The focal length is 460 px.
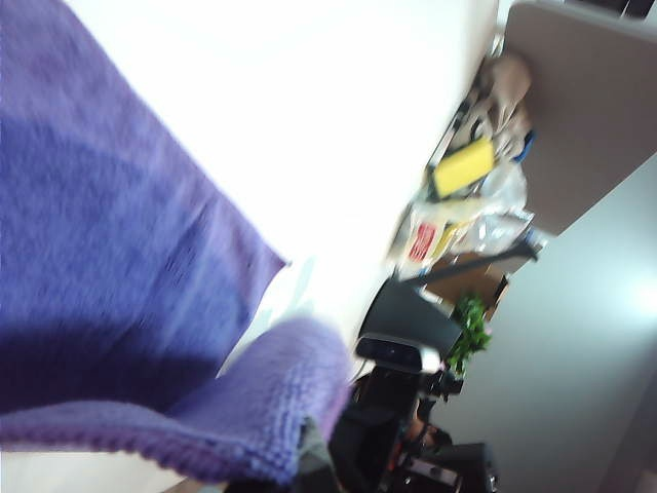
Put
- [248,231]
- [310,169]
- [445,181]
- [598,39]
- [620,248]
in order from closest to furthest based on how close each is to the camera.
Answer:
[248,231] < [310,169] < [598,39] < [445,181] < [620,248]

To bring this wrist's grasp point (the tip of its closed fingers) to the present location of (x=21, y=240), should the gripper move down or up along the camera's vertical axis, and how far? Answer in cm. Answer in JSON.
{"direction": "up", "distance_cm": 4.0}

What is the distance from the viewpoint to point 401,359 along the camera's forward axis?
42.1 centimetres

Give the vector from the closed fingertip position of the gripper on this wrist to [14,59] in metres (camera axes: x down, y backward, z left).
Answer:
(-0.093, -0.040, 0.085)

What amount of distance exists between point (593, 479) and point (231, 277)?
4971 mm

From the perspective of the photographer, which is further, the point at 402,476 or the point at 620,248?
the point at 620,248

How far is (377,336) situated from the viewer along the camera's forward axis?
0.446m

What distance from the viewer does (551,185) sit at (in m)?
1.148

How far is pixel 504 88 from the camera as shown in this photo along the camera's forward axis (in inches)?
31.18

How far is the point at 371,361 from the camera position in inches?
17.08

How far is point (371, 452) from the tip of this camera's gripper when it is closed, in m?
0.291

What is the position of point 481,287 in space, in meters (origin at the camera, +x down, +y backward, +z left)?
(0.127, -1.506, -0.467)

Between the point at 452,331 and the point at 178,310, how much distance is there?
684 mm

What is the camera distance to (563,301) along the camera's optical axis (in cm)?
393.0

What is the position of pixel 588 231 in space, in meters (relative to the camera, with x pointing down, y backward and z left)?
(-0.131, -3.769, -2.022)

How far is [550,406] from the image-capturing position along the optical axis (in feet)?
13.592

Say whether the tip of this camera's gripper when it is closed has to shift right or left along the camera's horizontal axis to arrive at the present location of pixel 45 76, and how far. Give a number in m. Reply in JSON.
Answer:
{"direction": "left", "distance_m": 0.081}

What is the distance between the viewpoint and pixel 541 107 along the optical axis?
2.884 ft

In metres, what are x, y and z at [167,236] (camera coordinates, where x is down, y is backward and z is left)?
(-0.006, -0.240, 0.087)

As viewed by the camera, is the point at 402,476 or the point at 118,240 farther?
the point at 402,476

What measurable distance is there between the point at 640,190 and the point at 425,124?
3709 millimetres

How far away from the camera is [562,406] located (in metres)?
4.119

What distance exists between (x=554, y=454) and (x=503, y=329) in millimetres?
1262

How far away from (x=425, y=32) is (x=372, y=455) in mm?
399

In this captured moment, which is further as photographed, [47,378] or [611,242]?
[611,242]

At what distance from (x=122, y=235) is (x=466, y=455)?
1.158 feet

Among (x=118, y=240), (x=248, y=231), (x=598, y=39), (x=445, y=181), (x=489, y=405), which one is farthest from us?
(x=489, y=405)
